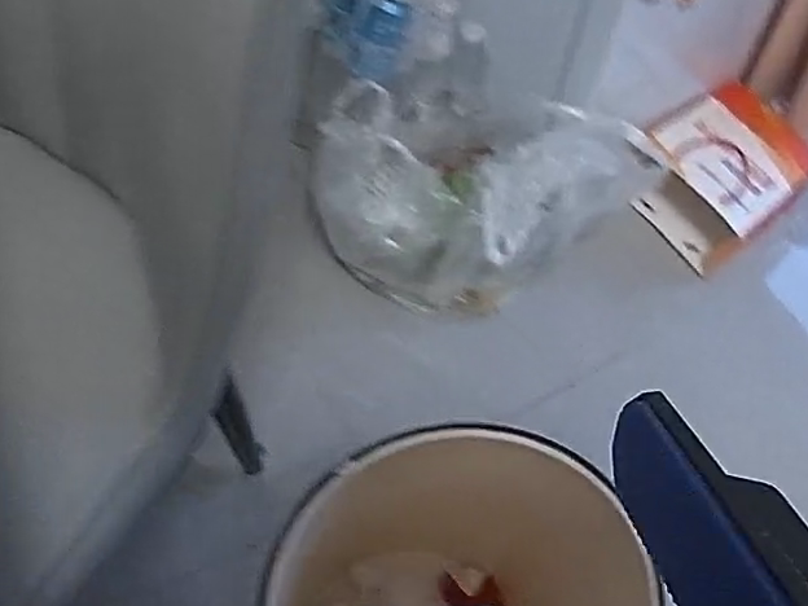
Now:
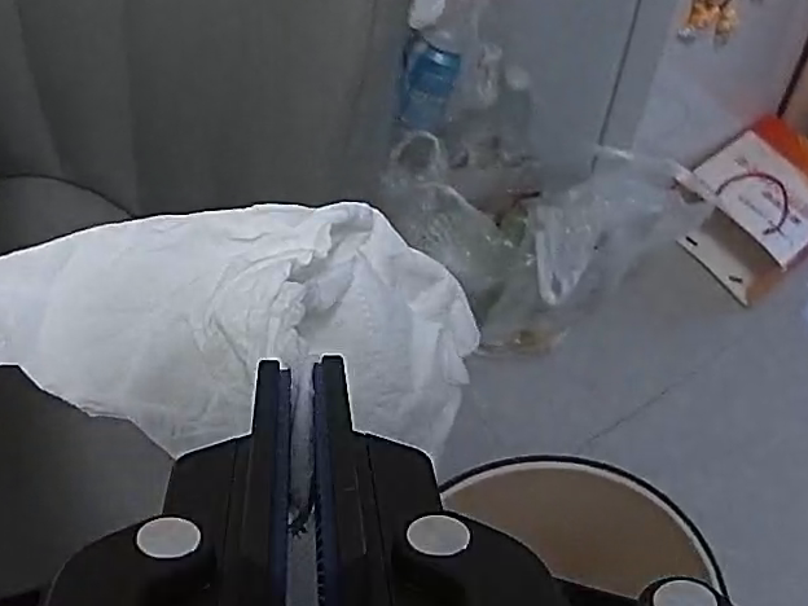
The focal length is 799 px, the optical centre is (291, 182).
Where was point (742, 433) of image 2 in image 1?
[691, 404]
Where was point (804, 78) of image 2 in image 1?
[770, 46]
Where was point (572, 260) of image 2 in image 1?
[520, 220]
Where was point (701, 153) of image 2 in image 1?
[658, 116]
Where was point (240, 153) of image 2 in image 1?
[152, 95]
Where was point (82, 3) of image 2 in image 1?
out of view
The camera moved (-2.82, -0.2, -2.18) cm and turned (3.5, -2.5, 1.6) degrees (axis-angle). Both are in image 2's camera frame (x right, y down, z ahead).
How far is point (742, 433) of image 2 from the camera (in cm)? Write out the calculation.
In image 1: (691, 404)
Lens distortion: too large to triangulate
Depth ≈ 90.0 cm
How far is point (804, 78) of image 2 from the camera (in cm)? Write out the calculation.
In image 1: (770, 46)
Lens distortion: too large to triangulate
Depth ≈ 110.8 cm
